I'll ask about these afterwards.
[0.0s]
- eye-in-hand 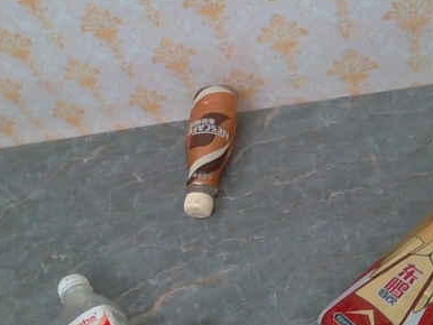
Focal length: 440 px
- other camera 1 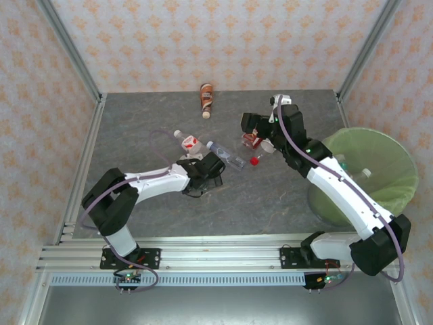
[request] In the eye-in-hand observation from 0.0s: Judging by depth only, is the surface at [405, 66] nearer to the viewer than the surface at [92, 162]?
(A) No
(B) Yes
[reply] (B)
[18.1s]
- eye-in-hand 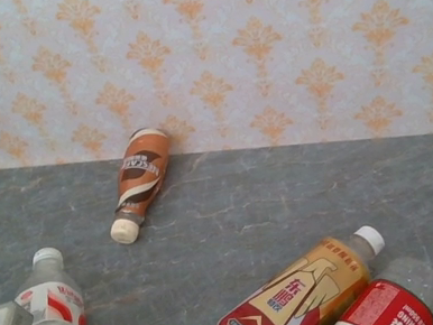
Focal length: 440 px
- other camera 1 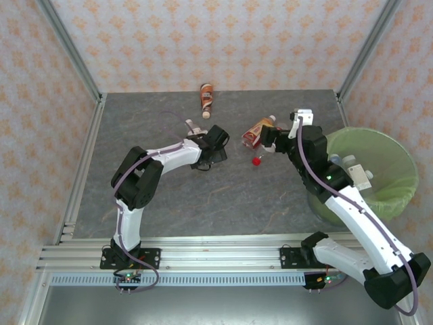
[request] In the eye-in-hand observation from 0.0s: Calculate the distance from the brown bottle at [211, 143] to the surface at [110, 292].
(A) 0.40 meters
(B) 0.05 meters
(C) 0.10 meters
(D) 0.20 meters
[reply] (D)
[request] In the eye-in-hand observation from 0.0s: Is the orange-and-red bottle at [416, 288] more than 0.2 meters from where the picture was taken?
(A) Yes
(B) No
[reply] (A)
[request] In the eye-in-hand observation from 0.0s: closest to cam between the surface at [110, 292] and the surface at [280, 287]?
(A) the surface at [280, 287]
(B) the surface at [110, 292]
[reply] (A)
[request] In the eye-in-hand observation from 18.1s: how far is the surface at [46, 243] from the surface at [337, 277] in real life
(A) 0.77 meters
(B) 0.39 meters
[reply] (B)
